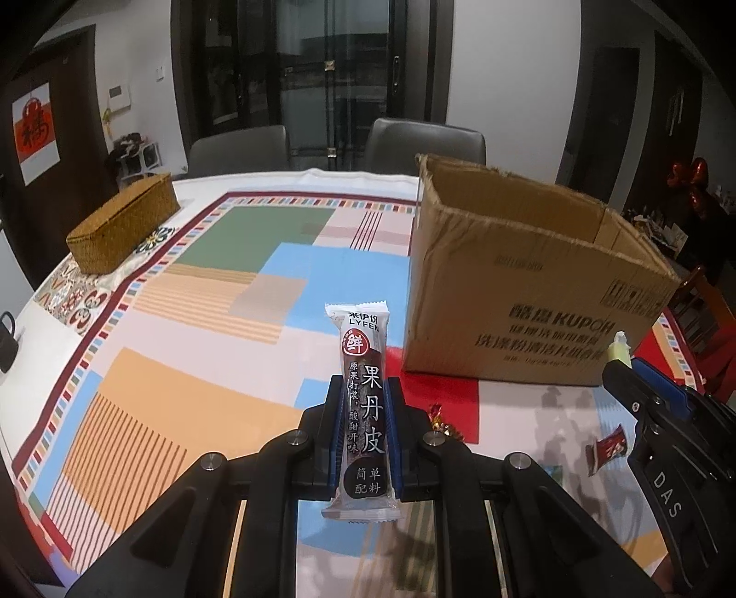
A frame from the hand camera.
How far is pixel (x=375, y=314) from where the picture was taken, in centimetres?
Around 14.1 centimetres.
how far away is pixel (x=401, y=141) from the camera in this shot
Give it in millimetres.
It's roughly 761 millimetres from the lens.
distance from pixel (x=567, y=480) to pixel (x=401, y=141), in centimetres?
Approximately 90.5 centimetres.
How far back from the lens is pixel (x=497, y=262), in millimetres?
That's 154 millimetres.
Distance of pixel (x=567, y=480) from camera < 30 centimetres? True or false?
true
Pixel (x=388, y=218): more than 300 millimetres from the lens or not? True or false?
true
